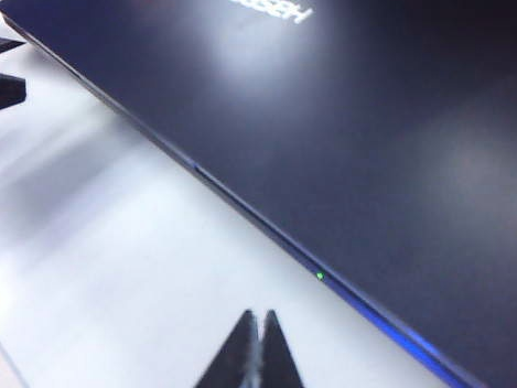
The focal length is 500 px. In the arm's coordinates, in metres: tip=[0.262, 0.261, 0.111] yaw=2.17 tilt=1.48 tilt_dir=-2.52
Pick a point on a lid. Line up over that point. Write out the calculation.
Lid: at (410, 78)
Where the gripper would land: (282, 362)
Gap right in the image ≈ 0.040 m
Gap up in the image ≈ 0.087 m
Image right, in the arm's axes = (cos(yaw), sin(yaw)) = (cos(2.17), sin(2.17)) = (-0.564, 0.826)
Image up, in the arm's axes = (-sin(yaw), cos(yaw)) = (-0.826, -0.564)
Move = gap right · image right + gap up · image up = 0.040 · (-0.564, 0.826) + 0.087 · (-0.826, -0.564) = (-0.094, -0.016) m
Target = tip + move = (0.262, 0.261) + (-0.094, -0.016) = (0.168, 0.245) m
Length of the move = √((-0.094)² + (-0.016)²) = 0.095 m
Lined up already (within 0.02 m)? 0.095 ≥ 0.02, so no
